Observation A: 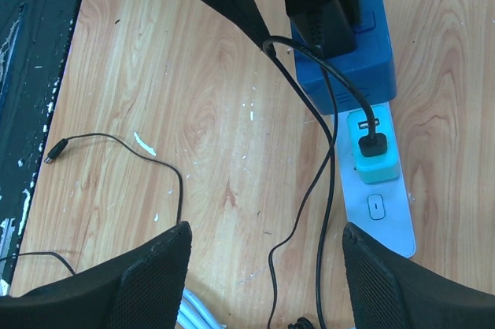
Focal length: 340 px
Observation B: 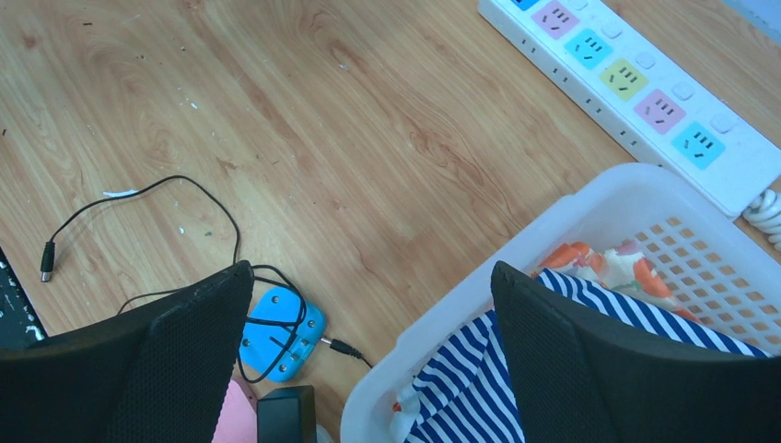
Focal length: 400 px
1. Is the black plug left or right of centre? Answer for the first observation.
Left.
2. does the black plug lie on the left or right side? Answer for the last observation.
Left.
